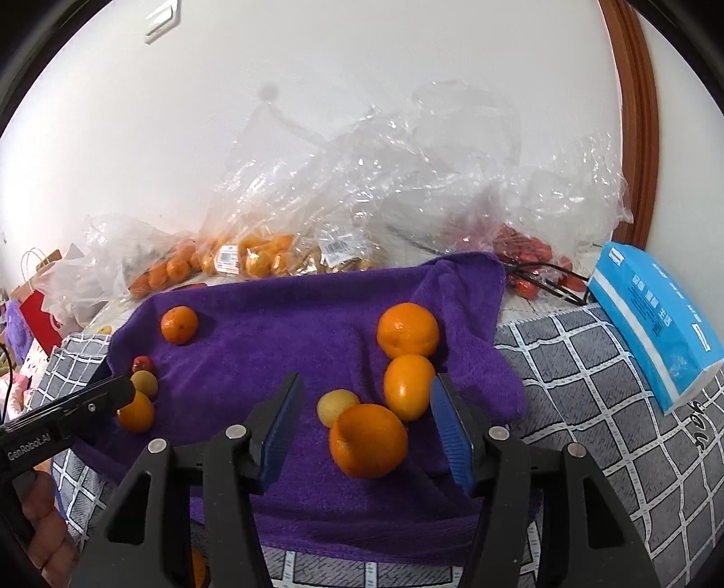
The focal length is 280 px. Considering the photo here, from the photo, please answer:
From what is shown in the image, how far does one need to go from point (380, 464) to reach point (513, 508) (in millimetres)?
81

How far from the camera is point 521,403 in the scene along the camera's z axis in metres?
0.115

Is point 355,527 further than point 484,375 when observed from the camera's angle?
No

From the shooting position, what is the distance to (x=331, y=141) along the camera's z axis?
30.7 cm

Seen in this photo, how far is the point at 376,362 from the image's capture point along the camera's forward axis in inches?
7.81

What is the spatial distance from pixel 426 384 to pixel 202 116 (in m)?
0.476

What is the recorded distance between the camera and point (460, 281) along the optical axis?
228 millimetres

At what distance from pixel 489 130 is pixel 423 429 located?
8.69 inches

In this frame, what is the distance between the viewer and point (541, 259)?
25.4cm

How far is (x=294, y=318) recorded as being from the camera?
251 millimetres

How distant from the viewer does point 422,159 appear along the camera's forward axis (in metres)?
0.217

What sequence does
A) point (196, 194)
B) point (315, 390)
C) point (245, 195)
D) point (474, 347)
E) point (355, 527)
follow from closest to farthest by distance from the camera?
point (355, 527)
point (474, 347)
point (315, 390)
point (245, 195)
point (196, 194)

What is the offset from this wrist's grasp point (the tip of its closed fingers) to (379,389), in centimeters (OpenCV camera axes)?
(0.7, 1.7, 4.9)

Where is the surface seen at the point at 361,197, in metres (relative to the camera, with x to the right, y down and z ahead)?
(-0.005, -0.110, 0.262)

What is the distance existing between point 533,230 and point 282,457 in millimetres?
340

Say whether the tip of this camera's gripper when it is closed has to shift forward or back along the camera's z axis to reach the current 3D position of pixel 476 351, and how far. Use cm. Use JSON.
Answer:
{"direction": "forward", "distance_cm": 2.5}

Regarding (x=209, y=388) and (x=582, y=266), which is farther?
(x=582, y=266)

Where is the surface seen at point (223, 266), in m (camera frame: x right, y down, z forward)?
(-0.194, -0.057, 0.340)

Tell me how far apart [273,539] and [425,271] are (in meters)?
0.222

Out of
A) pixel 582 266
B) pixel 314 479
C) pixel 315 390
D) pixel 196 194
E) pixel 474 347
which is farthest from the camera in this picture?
pixel 196 194

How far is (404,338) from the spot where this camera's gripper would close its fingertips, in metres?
0.055

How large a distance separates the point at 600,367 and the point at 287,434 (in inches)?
8.42

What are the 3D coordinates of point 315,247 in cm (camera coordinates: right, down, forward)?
(-5.7, -6.7, 29.8)

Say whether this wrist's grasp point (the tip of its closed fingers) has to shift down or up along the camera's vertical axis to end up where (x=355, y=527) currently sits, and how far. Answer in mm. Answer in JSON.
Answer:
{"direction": "down", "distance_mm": 51}

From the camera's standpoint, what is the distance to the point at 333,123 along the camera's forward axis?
1.043 ft

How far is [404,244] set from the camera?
282 millimetres

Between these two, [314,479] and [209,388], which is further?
[209,388]
